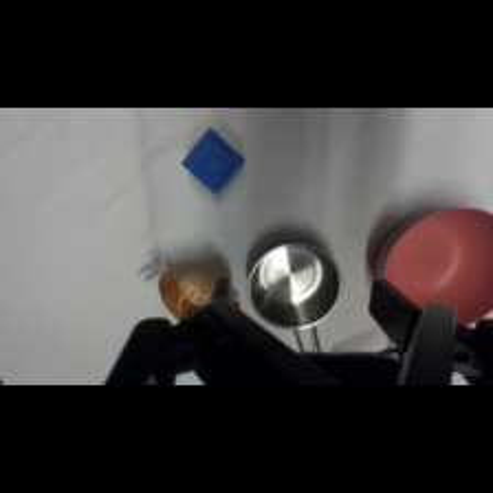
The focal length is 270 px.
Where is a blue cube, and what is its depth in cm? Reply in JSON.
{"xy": [212, 159], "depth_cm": 32.6}
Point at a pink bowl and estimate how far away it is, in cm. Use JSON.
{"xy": [441, 265], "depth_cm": 40.2}
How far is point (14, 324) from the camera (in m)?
0.453
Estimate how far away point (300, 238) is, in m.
0.401
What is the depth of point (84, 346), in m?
0.463
